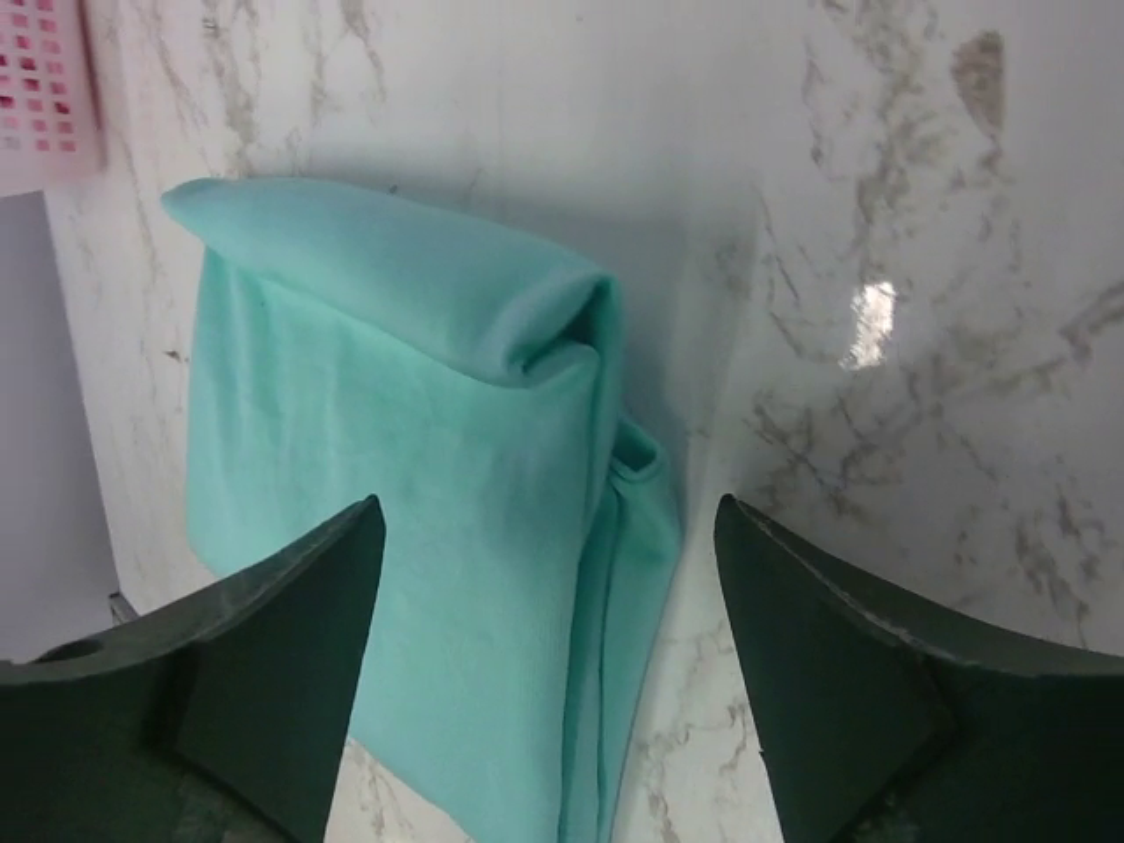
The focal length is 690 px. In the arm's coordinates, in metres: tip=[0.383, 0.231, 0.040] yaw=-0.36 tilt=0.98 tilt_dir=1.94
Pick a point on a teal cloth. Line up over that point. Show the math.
Teal cloth: at (478, 446)
Going straight down, the gripper lands at: (558, 516)
Gap right in the picture ≈ -0.026 m
Gap up in the picture ≈ 0.012 m
Picture right, in the arm's axes = (cos(yaw), sin(yaw)) = (cos(-0.36), sin(-0.36)) = (0.936, -0.352)
Picture up, in the arm's axes = (-sin(yaw), cos(yaw)) = (0.352, 0.936)
Move = gap right × picture right + gap up × picture up = -0.026 × (0.936, -0.352) + 0.012 × (0.352, 0.936) = (-0.020, 0.020) m
New position = tip + move = (0.383, 0.231) + (-0.020, 0.020) = (0.363, 0.251) m
Distance to move = √((-0.020)² + 0.020²) = 0.028 m
Already lined up (within 0.02 m)? 0.028 ≥ 0.02, so no
